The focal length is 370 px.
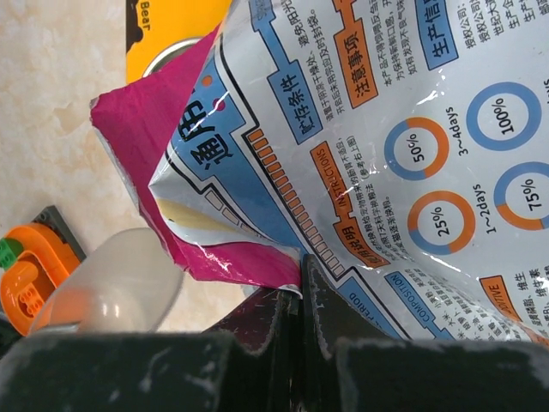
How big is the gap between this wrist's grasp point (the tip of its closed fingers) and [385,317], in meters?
0.05

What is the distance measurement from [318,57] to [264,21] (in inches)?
0.94

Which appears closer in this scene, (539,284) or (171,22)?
(539,284)

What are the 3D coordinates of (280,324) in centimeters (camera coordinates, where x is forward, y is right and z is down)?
(8.2, 0.2, 2.6)

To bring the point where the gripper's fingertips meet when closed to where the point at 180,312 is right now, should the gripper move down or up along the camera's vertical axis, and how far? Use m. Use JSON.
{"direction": "down", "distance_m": 0.092}

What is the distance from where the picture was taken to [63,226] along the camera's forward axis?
445 mm

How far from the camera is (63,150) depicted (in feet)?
1.39

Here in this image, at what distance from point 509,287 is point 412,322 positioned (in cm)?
5.2

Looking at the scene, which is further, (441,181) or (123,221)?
(123,221)

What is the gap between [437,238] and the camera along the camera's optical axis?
177 millimetres

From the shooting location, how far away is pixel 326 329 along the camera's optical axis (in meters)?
0.08

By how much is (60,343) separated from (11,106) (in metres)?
0.51

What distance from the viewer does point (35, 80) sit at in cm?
41.7

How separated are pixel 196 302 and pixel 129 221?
110 mm

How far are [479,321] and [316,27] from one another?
0.15m

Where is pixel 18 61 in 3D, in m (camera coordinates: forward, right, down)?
(0.421, -0.272, -0.154)

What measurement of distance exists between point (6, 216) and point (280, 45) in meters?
0.50

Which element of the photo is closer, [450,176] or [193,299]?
[450,176]

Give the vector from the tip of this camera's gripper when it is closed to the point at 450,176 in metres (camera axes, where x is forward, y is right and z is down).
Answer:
(0.021, 0.074, -0.036)

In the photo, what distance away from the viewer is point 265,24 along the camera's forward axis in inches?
5.06

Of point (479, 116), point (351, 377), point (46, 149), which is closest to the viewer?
point (351, 377)

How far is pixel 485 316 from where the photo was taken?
170 mm

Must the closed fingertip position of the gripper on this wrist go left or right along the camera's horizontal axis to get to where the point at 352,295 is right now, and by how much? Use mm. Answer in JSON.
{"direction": "right", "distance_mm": 25}

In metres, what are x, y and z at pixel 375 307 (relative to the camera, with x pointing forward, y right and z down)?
(0.167, 0.047, 0.047)

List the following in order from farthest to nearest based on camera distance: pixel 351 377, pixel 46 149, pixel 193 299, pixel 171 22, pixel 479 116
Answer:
pixel 46 149, pixel 193 299, pixel 171 22, pixel 479 116, pixel 351 377

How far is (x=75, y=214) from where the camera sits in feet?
1.44

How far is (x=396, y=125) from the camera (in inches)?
6.58
